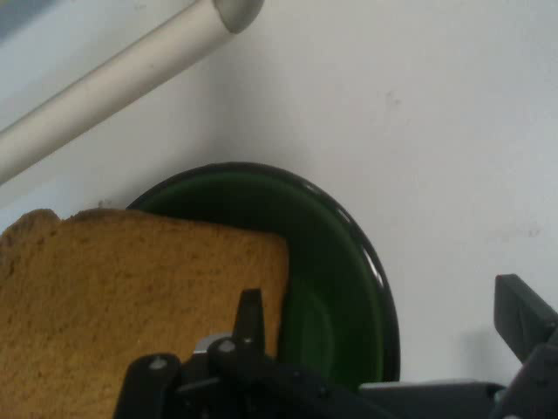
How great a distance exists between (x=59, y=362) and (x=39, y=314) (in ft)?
0.07

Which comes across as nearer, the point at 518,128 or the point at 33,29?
the point at 518,128

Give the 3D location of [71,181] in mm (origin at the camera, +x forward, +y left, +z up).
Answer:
(336, 132, 18)

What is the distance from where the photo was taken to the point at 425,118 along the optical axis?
264 mm

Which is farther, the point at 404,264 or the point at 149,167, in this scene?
the point at 149,167

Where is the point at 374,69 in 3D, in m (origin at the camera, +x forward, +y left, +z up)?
(0.279, -0.050, 0.074)

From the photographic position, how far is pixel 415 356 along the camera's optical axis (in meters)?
0.24

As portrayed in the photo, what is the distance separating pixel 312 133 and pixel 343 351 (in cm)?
11.5

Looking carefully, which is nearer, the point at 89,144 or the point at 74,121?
the point at 74,121

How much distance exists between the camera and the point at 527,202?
0.788 ft

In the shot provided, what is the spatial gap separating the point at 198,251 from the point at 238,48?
0.14 meters

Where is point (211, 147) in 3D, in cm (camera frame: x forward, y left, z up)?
(30.5, 3.9, 3.6)

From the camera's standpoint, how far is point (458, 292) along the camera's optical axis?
0.796 feet

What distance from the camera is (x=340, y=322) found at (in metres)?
0.25

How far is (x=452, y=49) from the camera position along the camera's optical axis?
266 mm

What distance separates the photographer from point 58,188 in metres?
0.34

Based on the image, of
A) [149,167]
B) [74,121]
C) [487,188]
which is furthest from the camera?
[149,167]

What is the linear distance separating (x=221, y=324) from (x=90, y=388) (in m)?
0.06

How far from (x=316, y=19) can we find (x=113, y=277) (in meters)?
0.18

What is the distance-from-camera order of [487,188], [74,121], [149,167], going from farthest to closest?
[149,167] → [487,188] → [74,121]

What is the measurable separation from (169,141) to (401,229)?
147 mm

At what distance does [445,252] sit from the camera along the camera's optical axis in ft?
0.81

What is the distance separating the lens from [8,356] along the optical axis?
0.693 feet
